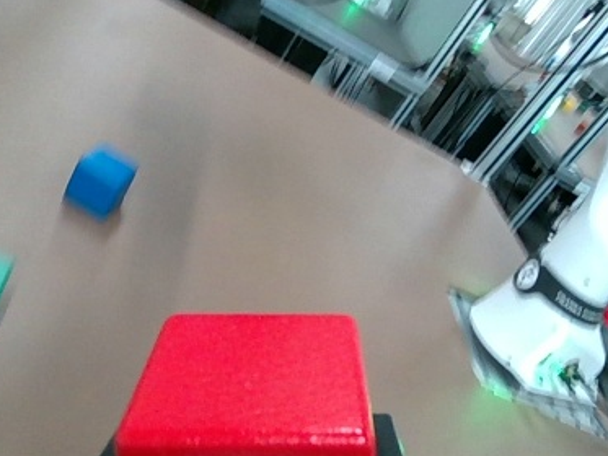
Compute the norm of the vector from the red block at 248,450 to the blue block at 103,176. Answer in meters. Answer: Around 0.568 meters.
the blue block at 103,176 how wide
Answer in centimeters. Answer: Approximately 5.6 centimeters.
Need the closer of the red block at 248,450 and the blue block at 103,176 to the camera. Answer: the red block
